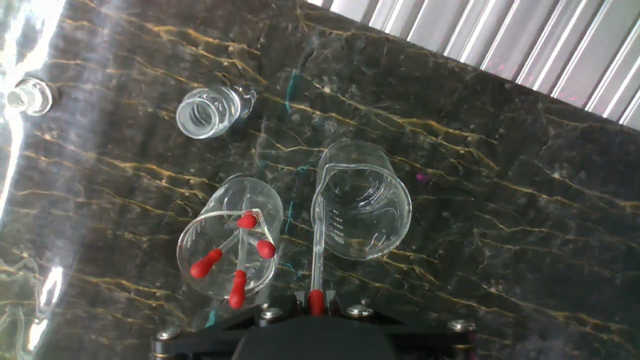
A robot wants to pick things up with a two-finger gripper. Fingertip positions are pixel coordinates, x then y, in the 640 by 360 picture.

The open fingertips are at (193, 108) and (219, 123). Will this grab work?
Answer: No

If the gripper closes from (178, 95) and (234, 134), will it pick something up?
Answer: Yes

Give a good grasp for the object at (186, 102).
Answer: [[189, 79], [230, 141]]

